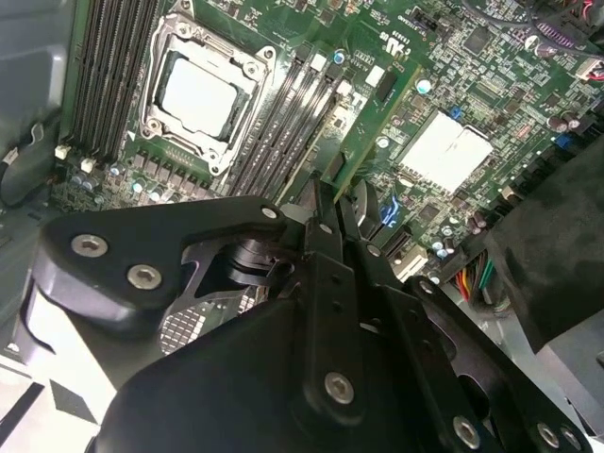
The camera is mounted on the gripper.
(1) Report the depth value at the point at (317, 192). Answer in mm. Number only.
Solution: 154
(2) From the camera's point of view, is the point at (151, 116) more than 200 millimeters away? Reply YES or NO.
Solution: YES.
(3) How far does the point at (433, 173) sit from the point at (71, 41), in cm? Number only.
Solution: 25.5
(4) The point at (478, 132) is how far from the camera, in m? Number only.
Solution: 0.235
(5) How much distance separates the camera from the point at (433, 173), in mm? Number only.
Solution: 251
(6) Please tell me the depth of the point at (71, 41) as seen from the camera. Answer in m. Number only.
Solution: 0.243
